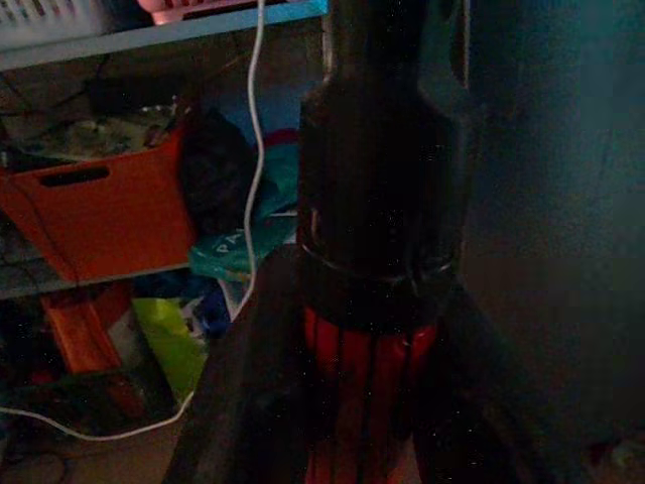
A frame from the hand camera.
Which is the far one, point <117, 408> or point <551, 275>?

point <117, 408>

Please tell me the depth of point <27, 27> as seen from the camera. In centimetres, please.

about 50.8 cm

Give the 3D distance separating point <27, 27> and point <117, 408>. In centimetres, please.

about 67.8 cm

Which is at less depth: point <562, 272> or point <143, 293>?

point <562, 272>

Is point <190, 166> more distant from the camera than 30 cm? Return a boolean.

true

depth of point <527, 175>
In centimetres, please.

about 41.5 cm

From point <527, 175>, how far is point <551, 275>? In centimetres, please.

about 14.2 cm

